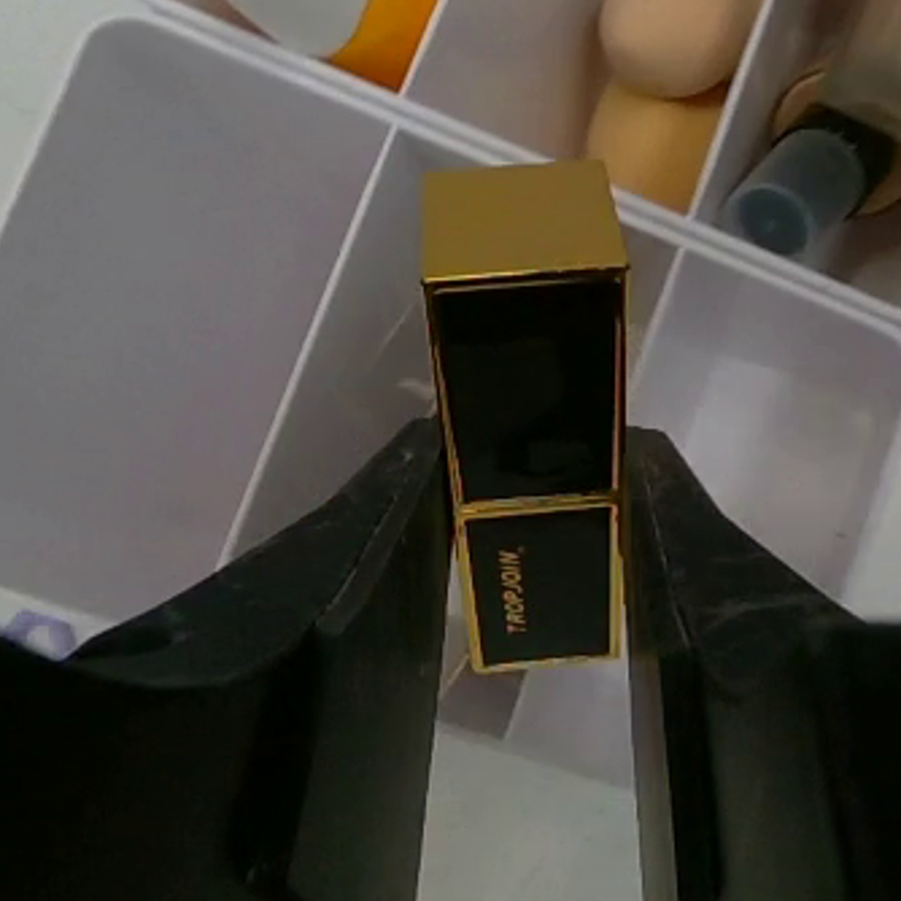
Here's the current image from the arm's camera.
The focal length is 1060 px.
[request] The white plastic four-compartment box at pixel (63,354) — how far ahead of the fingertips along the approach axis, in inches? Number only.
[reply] 1.3
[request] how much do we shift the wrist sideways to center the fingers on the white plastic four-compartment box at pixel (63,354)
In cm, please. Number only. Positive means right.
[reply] -8.5
